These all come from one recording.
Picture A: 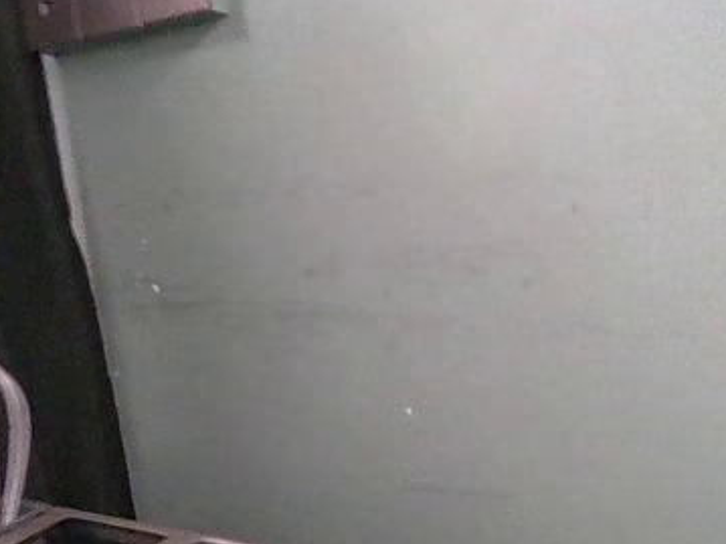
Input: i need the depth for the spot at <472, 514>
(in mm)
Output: 841 mm
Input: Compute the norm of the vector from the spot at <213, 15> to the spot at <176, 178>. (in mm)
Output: 188 mm
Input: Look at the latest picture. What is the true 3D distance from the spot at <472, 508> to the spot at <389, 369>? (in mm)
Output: 173 mm
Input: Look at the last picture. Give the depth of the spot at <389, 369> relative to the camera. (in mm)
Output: 852 mm
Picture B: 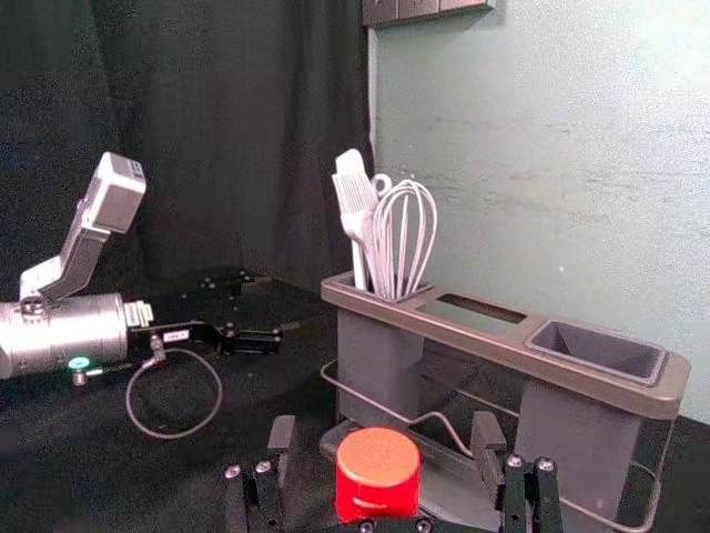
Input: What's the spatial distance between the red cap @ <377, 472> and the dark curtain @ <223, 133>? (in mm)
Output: 791 mm
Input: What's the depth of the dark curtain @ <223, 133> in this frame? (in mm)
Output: 819 mm
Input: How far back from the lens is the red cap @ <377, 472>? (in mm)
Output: 140 mm
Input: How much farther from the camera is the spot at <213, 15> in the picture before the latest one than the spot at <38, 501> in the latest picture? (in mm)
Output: 497 mm
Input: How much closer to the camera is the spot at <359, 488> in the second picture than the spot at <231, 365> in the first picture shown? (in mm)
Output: 796 mm
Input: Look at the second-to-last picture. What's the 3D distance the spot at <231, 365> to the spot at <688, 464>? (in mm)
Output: 500 mm
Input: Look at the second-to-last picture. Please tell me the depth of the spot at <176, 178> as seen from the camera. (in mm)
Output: 923 mm
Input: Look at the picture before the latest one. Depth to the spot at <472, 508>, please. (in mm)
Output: 840 mm
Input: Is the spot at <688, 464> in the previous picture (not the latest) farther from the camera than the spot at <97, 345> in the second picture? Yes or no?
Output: yes
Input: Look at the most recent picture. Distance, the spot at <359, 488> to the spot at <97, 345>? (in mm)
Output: 302 mm
